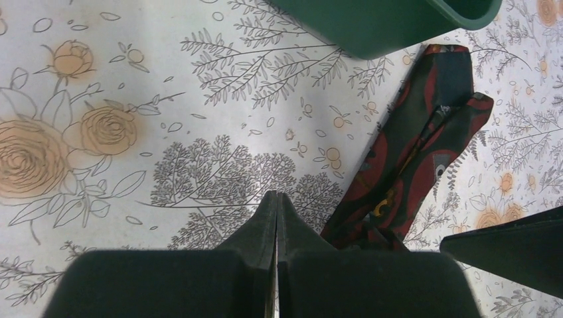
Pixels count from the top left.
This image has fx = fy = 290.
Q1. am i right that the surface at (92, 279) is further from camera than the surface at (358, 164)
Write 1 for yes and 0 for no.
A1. 0

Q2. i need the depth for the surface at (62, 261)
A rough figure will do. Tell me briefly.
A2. Maybe 14 cm.

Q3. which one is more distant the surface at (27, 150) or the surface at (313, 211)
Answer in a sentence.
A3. It's the surface at (313, 211).

